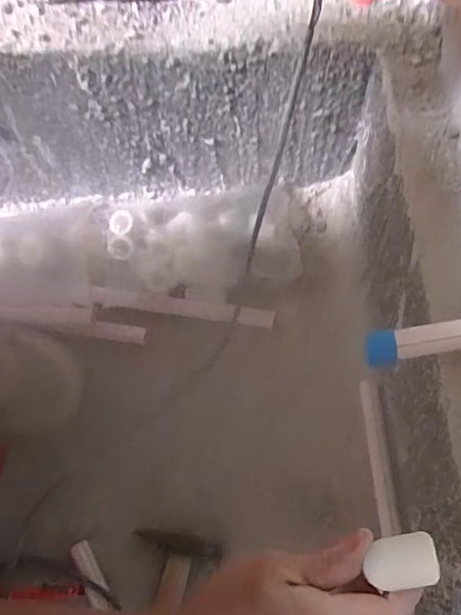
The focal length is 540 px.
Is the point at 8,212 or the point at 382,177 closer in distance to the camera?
the point at 382,177

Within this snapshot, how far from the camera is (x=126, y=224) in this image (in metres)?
0.668

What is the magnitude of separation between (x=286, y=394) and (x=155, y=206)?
0.273 metres

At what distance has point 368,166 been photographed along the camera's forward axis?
0.563 meters

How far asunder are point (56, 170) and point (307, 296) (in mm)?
305

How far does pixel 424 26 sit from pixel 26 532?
63.6 centimetres

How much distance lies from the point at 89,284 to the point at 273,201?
236mm

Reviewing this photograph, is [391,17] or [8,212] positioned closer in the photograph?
[391,17]

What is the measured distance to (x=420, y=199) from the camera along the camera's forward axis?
1.448 feet

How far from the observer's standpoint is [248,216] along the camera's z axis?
0.658 metres

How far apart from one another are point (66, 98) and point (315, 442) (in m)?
0.411

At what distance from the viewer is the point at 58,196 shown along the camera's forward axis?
687 millimetres

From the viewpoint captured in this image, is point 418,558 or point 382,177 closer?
point 418,558

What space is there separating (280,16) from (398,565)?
47.4cm

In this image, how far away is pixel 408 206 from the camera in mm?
445

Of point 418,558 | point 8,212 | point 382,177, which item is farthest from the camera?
point 8,212

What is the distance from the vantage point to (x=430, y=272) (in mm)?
405

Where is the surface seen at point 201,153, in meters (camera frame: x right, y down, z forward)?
(-0.023, -0.157, 0.632)

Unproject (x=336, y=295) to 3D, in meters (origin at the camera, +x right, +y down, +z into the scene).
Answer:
(0.125, -0.007, 0.605)

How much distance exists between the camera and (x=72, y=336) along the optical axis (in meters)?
0.650

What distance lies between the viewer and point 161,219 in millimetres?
667

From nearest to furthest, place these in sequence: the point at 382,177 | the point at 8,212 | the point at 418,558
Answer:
the point at 418,558 < the point at 382,177 < the point at 8,212

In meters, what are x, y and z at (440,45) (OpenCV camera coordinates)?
(0.191, -0.224, 0.495)
